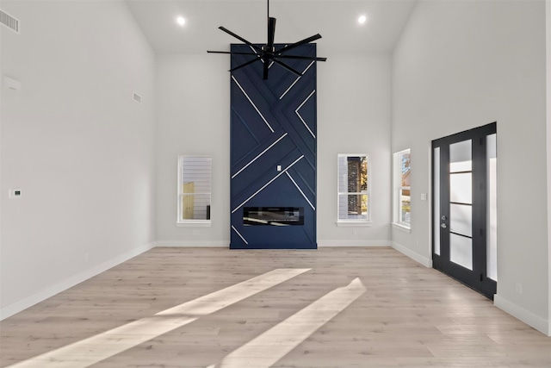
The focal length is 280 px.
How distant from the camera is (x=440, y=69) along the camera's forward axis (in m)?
4.45

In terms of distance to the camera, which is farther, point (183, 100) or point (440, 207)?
point (183, 100)

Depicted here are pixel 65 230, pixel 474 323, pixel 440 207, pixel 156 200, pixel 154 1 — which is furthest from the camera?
pixel 156 200

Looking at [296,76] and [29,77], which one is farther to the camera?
[296,76]

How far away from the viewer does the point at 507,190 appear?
306 cm

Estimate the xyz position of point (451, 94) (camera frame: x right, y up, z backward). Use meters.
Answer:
(2.59, 1.32, -4.14)

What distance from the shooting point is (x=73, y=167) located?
3924 mm

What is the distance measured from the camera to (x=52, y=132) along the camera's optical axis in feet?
11.7

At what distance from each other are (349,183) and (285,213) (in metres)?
1.67

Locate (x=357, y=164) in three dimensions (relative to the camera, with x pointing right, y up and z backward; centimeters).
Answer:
(192, 46, -657)

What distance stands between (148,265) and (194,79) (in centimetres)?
412

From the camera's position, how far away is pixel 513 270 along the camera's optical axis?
2967mm

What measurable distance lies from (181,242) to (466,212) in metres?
5.50

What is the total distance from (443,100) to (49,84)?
18.0 feet

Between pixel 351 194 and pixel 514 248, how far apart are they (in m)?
3.66

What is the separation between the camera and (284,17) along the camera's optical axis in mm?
5734

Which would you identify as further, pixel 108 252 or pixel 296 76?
pixel 296 76

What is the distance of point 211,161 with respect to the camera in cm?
645

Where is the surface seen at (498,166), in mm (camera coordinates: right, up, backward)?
(2518, 194, -3176)

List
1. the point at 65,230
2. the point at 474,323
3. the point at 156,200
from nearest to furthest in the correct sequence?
the point at 474,323 → the point at 65,230 → the point at 156,200

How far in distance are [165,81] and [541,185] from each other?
6740 mm

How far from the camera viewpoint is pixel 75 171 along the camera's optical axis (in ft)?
13.0

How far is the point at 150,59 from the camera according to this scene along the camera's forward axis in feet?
20.3
